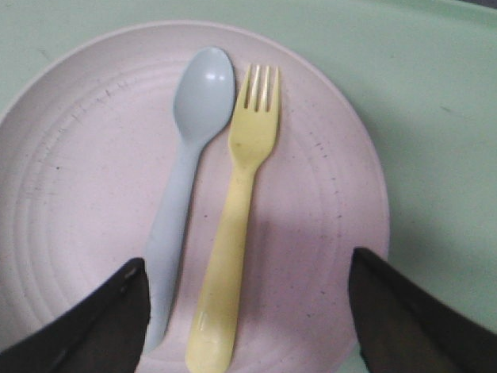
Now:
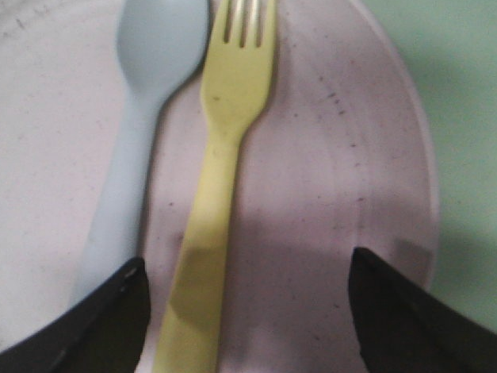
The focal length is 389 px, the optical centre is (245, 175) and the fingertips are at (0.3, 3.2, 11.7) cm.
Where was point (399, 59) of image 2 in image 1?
[360, 122]
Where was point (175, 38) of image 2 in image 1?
[212, 105]
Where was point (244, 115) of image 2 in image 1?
[258, 156]
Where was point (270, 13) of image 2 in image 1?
[276, 89]
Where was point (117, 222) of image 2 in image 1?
[170, 226]
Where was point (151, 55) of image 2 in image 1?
[196, 115]
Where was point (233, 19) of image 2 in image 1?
[251, 93]
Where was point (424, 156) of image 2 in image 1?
[379, 186]
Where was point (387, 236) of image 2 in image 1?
[357, 241]
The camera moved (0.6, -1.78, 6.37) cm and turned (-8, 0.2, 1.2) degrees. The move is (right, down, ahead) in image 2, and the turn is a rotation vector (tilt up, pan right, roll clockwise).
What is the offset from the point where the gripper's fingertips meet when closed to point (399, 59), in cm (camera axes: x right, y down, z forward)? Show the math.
Match in image 1: (360, 122)
Lens distortion: small
Without the rotation = (360, 122) rotated by (8, -0.2, -1.2) degrees = (360, 63)
Shift in x = 360 - 399 = -39 px
Pixels from centre = 360 - 245 = 115 px
Depth = (focal length * move right - pixels from centre * move ahead) / shift = (389 * 0.6 - 115 * 6.37) / (-39) = (233.4 - 732.55) / (-39) = -499.15 / (-39) = 12.8 cm
Right of the camera = (x - centre x) * depth / focal length = (399 - 245) * 12.8 / 389 = 5.1 cm
Down from the camera = (y - centre y) * depth / focal length = (59 - 175) * 12.8 / 389 = -3.8 cm
From the fingertips = (right, down, depth) - fingertips = (5.1, -3.8, 12.8) - (0.3, 3.2, 11.7) = (4.8, -7.0, 1.1) cm
Between the fingers? no
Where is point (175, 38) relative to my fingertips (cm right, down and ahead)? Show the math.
Match in image 1: (212, 105)
Lens distortion: small
Without the rotation = (212, 105) rotated by (8, -0.2, -1.2) degrees = (207, 48)
Shift in x = 207 - 175 = 32 px
Pixels from centre = 207 - 245 = -38 px
Depth = (focal length * move right - pixels from centre * move ahead) / shift = (389 * 0.6 - (-38) * 6.37) / 32 = (233.4 - (-242.06)) / 32 = 475.46 / 32 = 14.9 cm
Right of the camera = (x - centre x) * depth / focal length = (175 - 245) * 14.9 / 389 = -2.7 cm
Down from the camera = (y - centre y) * depth / focal length = (38 - 175) * 14.9 / 389 = -5.2 cm
From the fingertips = (right, down, depth) - fingertips = (-2.7, -5.2, 14.9) - (0.3, 3.2, 11.7) = (-3.0, -8.4, 3.2) cm
Between the fingers? no
